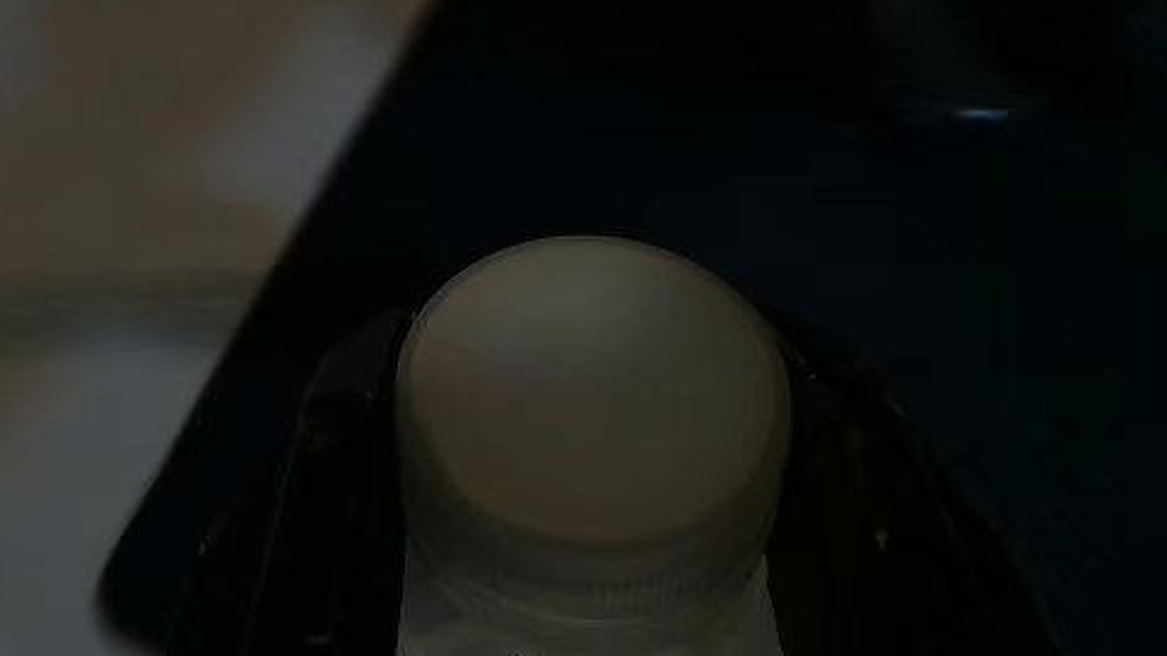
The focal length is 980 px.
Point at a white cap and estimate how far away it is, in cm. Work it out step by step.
Pixel: (594, 394)
Edge pixels: (399, 428), (787, 428)
Size in pixels = 787 − 399 = 388 px
True size ≈ 3.3 cm
Distance from the camera = focal length × true size / size in pixels = 980 × 3.3 / 388 = 8.3 cm
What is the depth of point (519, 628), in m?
0.09
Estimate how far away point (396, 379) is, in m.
0.09
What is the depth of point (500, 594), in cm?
8.1
